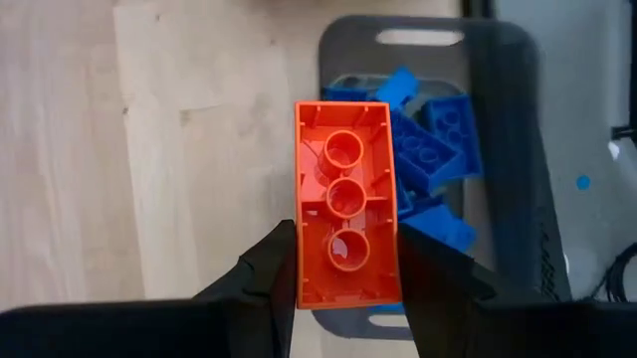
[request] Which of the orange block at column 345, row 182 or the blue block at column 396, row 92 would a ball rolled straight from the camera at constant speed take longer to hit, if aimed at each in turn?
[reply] the blue block
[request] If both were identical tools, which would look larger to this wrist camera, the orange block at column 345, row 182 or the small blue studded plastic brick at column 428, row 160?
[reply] the orange block
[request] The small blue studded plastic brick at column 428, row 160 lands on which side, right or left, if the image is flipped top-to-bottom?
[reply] right
